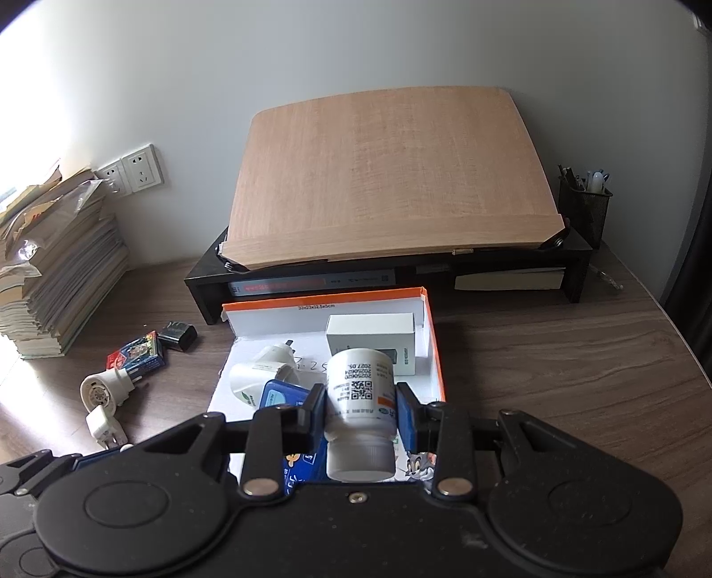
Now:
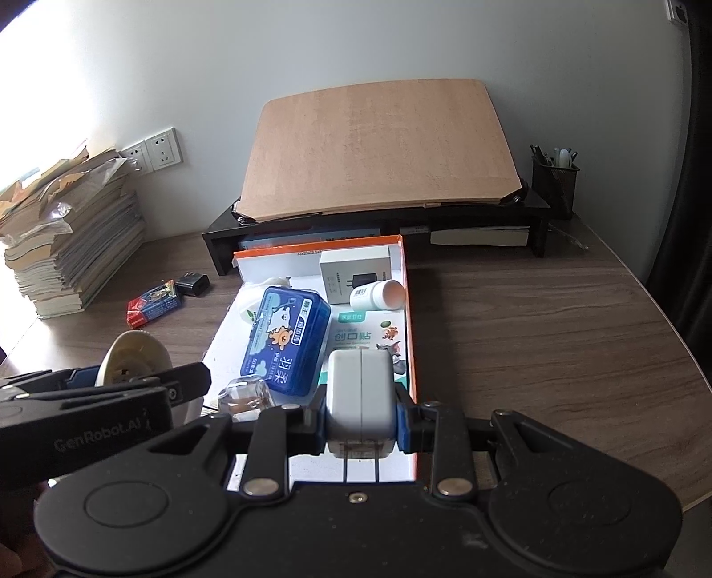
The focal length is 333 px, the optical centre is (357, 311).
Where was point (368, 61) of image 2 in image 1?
[375, 65]
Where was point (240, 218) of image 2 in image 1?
[228, 264]
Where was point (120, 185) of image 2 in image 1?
[97, 209]
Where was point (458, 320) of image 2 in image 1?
[493, 397]
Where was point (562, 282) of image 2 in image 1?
[600, 336]
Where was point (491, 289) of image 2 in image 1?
[526, 351]
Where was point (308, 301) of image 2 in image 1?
hidden
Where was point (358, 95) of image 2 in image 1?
[364, 105]
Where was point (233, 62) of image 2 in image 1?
[216, 67]
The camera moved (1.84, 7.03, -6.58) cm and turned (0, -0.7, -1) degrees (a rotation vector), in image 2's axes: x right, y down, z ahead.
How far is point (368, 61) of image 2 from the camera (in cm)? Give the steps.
Match in image 1: (375, 65)
Lens distortion: too large to triangulate
Depth by eye: about 45.0 cm
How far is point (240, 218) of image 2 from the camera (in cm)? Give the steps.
Match in image 1: (228, 264)
Lens distortion: too large to triangulate
Depth by eye: about 41.9 cm
